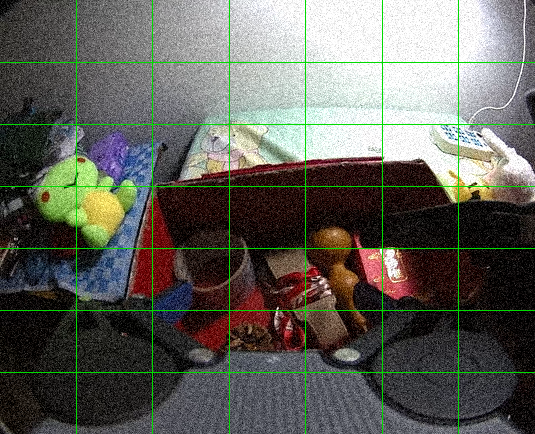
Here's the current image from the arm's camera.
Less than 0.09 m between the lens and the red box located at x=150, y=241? no
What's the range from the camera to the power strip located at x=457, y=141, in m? It's about 0.428 m away.
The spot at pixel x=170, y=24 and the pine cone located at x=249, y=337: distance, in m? It comes to 0.613 m.
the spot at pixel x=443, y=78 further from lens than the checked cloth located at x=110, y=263 yes
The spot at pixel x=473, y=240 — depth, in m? Roughly 0.074 m from the viewpoint.
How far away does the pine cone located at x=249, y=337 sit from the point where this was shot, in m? Maybe 0.215 m.
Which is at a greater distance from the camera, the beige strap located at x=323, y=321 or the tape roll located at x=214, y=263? the tape roll
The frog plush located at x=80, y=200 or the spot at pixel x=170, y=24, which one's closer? The nearer one is the frog plush located at x=80, y=200.
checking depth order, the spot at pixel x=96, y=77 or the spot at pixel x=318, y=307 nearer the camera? the spot at pixel x=318, y=307
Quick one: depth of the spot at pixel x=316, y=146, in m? 0.468 m, roughly.
